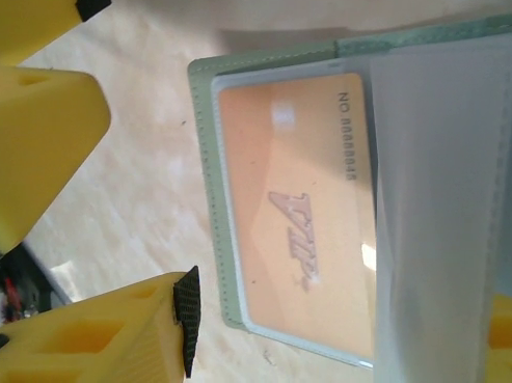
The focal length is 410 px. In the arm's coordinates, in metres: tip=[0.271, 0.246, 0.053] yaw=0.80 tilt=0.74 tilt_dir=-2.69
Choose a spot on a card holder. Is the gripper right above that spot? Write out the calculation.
Card holder: at (273, 56)
Where the gripper would land: (364, 245)
Gap right in the picture ~ -0.040 m
Gap up in the picture ~ 0.052 m
Picture right, in the arm's axes = (cos(yaw), sin(yaw)) = (cos(0.80), sin(0.80)) = (0.697, 0.717)
Picture up, in the arm's axes = (-sin(yaw), cos(yaw)) = (-0.717, 0.697)
Move = gap right * picture right + gap up * picture up = -0.040 * (0.697, 0.717) + 0.052 * (-0.717, 0.697) = (-0.065, 0.008) m
Target = tip + move = (0.271, 0.246) + (-0.065, 0.008) = (0.206, 0.254) m
Distance to move = sqrt((-0.065)**2 + 0.008**2) = 0.065 m
Lined up (within 0.02 m)? 0.065 >= 0.02, so no
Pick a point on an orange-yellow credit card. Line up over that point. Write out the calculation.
Orange-yellow credit card: at (294, 217)
Where the gripper would land: (364, 245)
Gap right in the picture ~ -0.025 m
Gap up in the picture ~ 0.002 m
Picture right, in the arm's axes = (cos(yaw), sin(yaw)) = (cos(0.80), sin(0.80)) = (0.697, 0.717)
Picture up, in the arm's axes = (-sin(yaw), cos(yaw)) = (-0.717, 0.697)
Move = gap right * picture right + gap up * picture up = -0.025 * (0.697, 0.717) + 0.002 * (-0.717, 0.697) = (-0.019, -0.017) m
Target = tip + move = (0.271, 0.246) + (-0.019, -0.017) = (0.252, 0.229) m
Distance to move = sqrt((-0.019)**2 + (-0.017)**2) = 0.025 m
Lined up already (within 0.02 m)? 0.025 >= 0.02, so no
